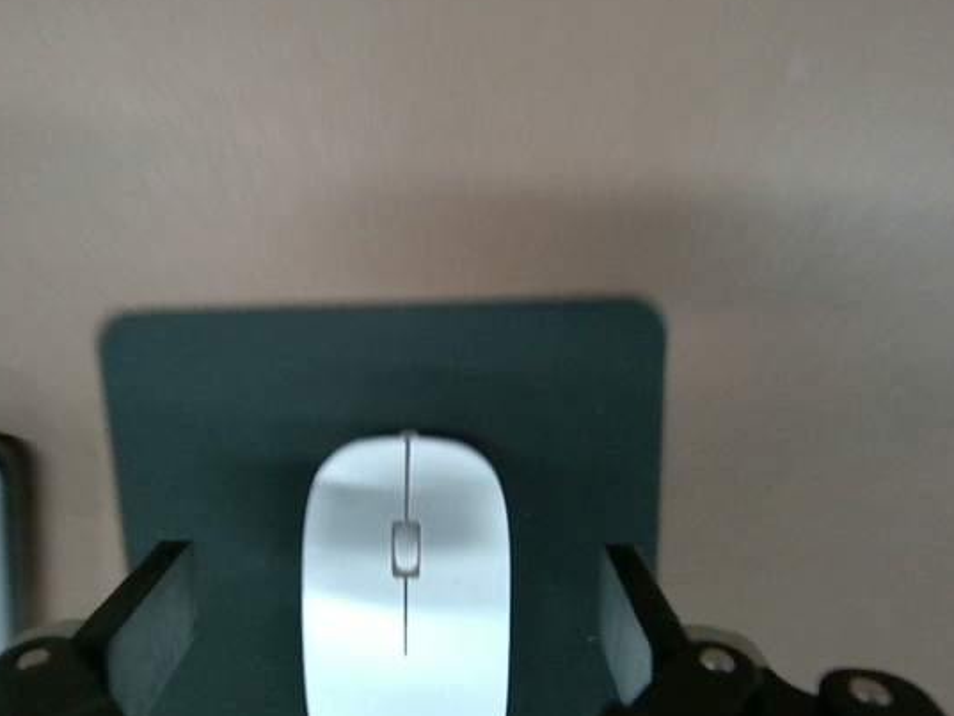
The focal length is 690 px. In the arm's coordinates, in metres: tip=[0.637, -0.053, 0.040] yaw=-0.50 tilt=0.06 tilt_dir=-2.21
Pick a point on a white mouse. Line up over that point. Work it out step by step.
White mouse: at (405, 549)
Spot straight below the gripper: (405, 526)
Error right in the picture ≈ 0.000 m
Error up in the picture ≈ -0.007 m
Picture right, in the arm's axes = (cos(yaw), sin(yaw)) = (cos(-0.50), sin(-0.50)) = (0.878, -0.479)
Picture up, in the arm's axes = (-sin(yaw), cos(yaw)) = (0.479, 0.878)
Move = error right * picture right + error up * picture up = 0.000 * (0.878, -0.479) + (-0.007) * (0.479, 0.878) = (-0.003, -0.006) m
New position = tip + move = (0.637, -0.053) + (-0.003, -0.006) = (0.634, -0.059) m
Distance to move = sqrt((-0.003)^2 + (-0.006)^2) = 0.007 m
Lined up to begin with (within 0.02 m)? 0.007 < 0.02, so yes
